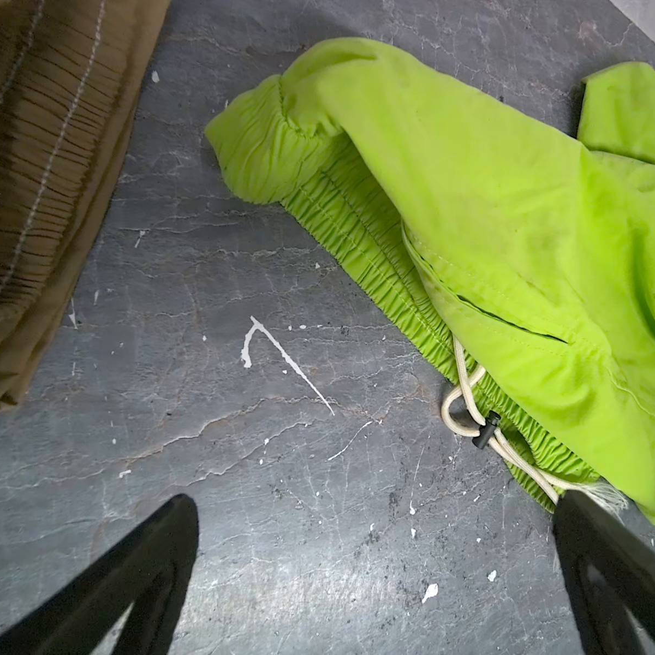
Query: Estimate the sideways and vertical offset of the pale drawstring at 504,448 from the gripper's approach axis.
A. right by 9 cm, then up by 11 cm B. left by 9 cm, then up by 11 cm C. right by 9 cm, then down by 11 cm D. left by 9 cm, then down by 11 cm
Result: C. right by 9 cm, then down by 11 cm
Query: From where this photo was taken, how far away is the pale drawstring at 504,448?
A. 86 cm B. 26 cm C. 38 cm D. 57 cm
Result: B. 26 cm
